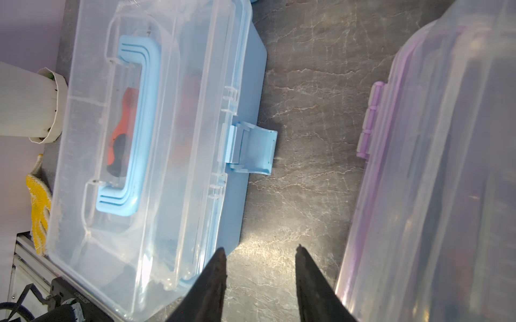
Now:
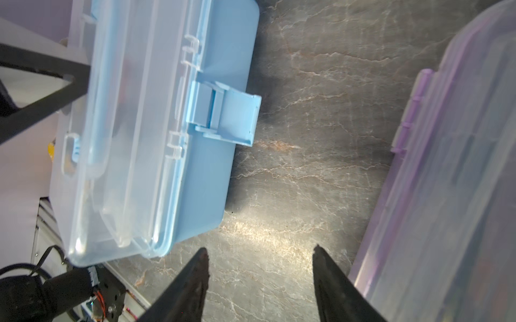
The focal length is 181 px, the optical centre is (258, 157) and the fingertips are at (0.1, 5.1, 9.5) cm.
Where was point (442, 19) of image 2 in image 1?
[393, 36]
